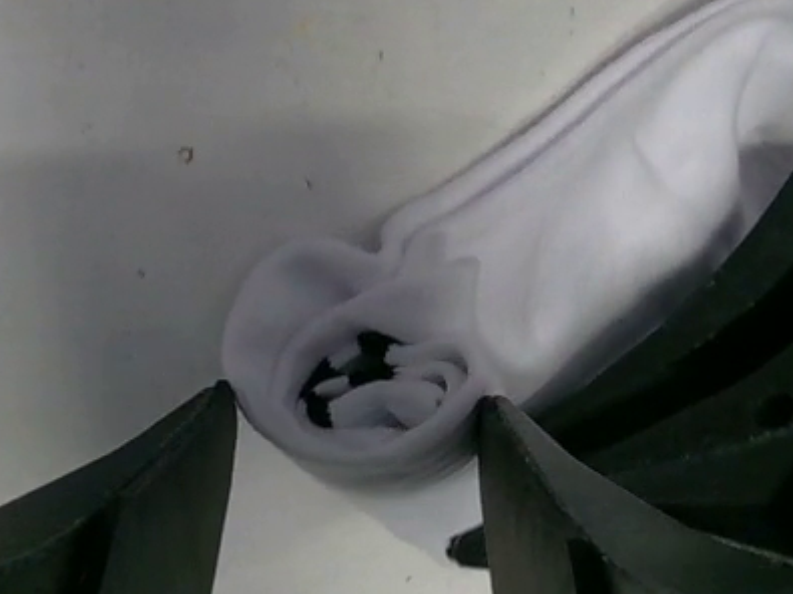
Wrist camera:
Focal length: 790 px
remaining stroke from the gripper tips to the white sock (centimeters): 4.0
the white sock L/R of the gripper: right
